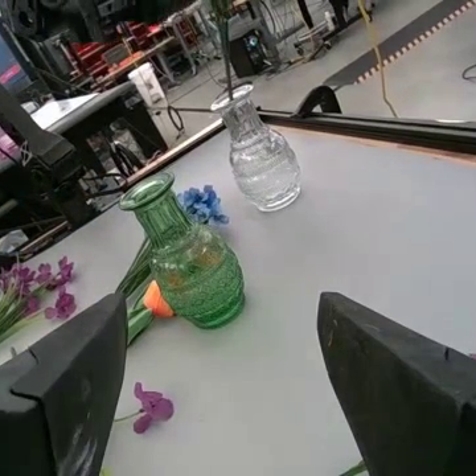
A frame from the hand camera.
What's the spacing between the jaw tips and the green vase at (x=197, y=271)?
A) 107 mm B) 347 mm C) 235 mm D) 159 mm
C)
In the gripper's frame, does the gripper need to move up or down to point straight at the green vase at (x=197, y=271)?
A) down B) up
A)
